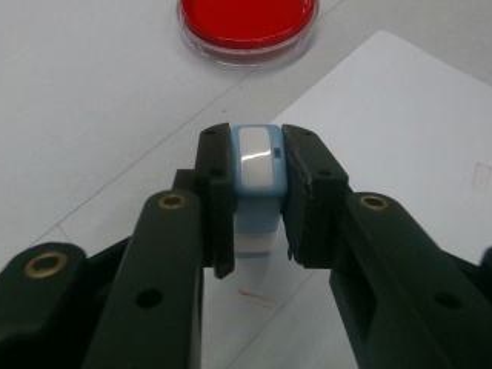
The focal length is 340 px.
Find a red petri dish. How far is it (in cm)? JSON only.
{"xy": [246, 33], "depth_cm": 17.5}
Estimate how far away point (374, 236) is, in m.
0.067
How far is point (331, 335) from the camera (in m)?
0.122
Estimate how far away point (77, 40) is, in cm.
19.9
